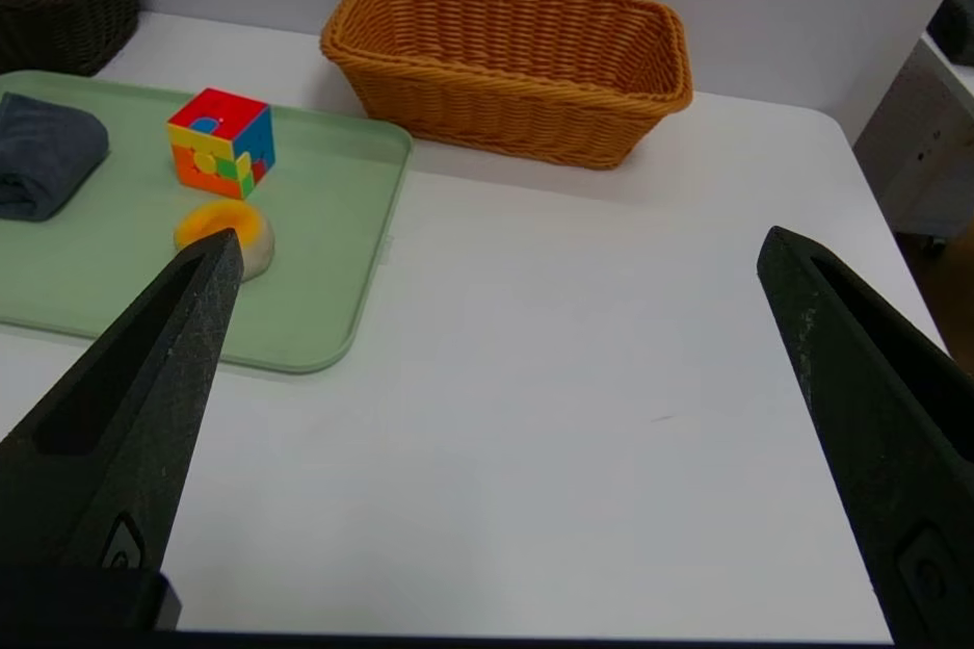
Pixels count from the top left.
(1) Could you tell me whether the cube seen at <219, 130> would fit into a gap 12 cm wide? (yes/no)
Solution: yes
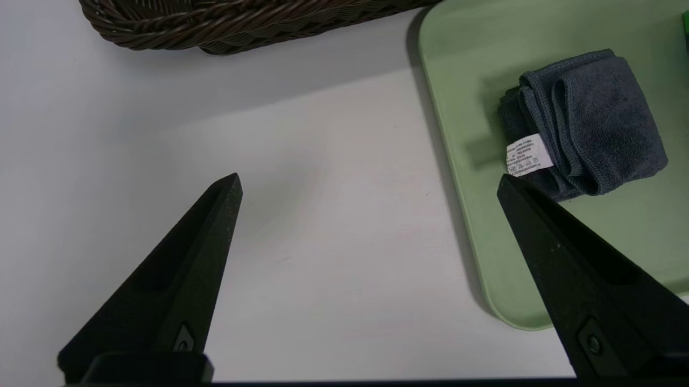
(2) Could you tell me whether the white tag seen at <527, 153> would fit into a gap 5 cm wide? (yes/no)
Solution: yes
